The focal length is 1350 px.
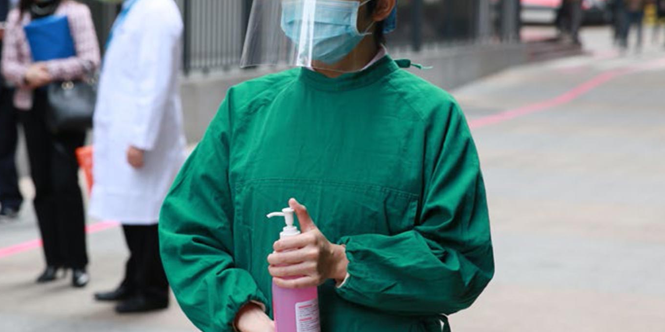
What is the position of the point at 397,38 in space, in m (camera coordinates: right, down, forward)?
(0.93, -1.83, 19.31)

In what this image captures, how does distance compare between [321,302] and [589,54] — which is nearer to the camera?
[321,302]

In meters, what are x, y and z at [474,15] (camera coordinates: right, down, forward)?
(2.31, -2.46, 22.18)

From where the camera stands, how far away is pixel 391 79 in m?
2.68

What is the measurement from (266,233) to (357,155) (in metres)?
0.23

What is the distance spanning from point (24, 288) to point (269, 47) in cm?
475

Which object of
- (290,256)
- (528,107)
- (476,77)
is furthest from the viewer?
(476,77)

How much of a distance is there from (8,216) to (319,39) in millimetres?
7074

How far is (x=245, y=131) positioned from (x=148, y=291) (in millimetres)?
4071

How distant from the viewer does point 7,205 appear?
9.33 meters

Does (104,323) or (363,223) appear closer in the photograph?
(363,223)

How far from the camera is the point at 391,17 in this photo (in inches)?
107

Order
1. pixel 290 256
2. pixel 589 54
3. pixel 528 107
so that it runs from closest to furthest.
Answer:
pixel 290 256 → pixel 528 107 → pixel 589 54

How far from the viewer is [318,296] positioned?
2612 mm

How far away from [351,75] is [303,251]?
41 cm

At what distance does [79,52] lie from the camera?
7.25 meters

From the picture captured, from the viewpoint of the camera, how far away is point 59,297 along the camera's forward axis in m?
7.01

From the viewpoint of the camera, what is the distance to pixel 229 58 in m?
14.6

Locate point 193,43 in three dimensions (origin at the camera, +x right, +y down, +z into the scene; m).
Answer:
(-1.41, -1.25, 13.71)

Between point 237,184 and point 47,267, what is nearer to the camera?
point 237,184

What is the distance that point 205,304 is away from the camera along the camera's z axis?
8.58 feet

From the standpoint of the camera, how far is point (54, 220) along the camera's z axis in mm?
7226

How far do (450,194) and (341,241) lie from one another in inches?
8.8
